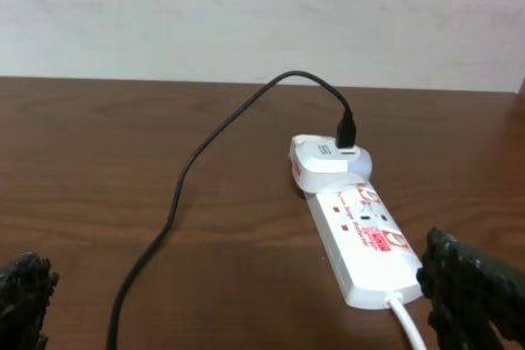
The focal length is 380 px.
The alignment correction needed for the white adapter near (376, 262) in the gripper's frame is 0.114 m right and 0.127 m down.
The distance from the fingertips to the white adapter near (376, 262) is 0.223 m.
